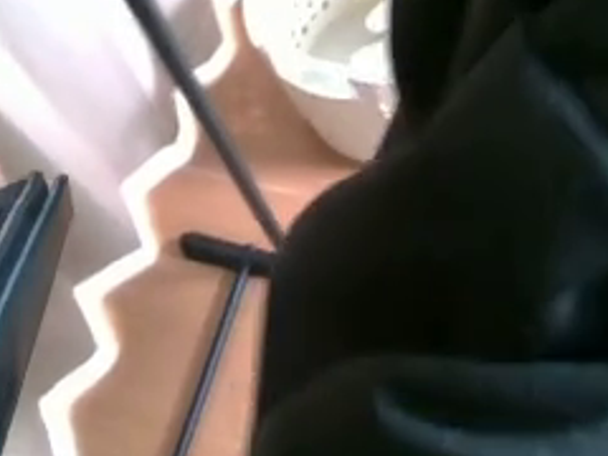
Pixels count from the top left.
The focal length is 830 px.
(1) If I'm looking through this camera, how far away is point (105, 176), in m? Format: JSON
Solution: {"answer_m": 1.31}
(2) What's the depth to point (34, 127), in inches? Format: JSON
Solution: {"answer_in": 44}
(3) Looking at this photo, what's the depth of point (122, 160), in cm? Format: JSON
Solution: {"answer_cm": 136}
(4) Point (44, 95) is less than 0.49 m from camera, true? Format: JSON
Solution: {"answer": false}
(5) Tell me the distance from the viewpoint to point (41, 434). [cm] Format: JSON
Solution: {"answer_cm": 128}
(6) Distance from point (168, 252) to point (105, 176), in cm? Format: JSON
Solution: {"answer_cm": 19}
